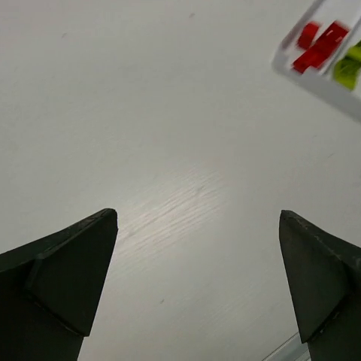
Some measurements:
### Compute the lateral displacement of the tray near 348,105 from the center of the fingertips. Use millimeters.
216 to the right

### Along the viewing direction, how far away is the tray near 348,105 (millimeters)? Just the number.
442

